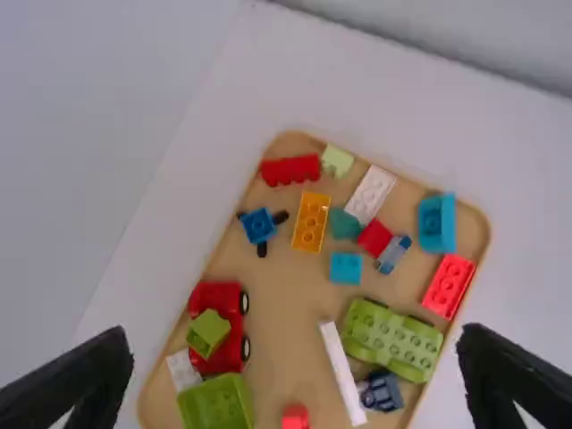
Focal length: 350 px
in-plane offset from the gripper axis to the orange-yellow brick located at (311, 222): right by 0.7 inches; down by 3.9 inches
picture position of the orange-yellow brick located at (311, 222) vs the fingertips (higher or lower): higher
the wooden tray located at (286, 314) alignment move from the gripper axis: left by 0.3 inches; down by 7.7 inches
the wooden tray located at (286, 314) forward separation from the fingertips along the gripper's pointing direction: 9.2 inches
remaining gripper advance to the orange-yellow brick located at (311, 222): 10.7 inches
